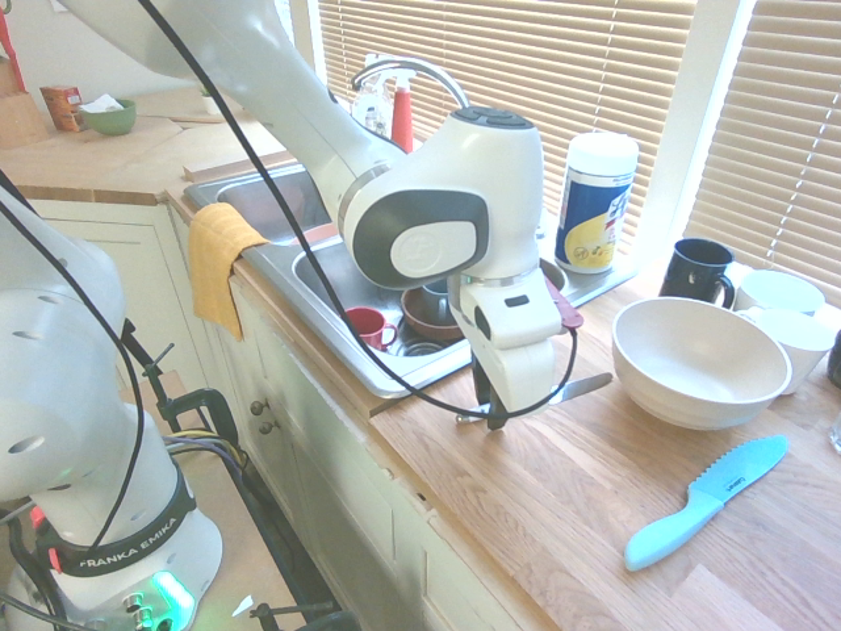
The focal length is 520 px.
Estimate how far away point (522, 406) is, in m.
0.467
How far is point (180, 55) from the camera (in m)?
0.291
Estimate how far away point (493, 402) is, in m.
0.554
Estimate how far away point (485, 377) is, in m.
0.613
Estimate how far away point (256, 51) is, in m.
0.347
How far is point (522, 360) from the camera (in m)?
0.448
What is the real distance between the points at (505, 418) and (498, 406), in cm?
2.7
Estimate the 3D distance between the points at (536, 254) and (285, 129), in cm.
24.0
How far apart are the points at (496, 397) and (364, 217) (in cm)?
25.1
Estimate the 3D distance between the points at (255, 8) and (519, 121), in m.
0.199
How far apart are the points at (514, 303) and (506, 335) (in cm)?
3.3
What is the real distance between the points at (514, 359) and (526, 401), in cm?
4.5
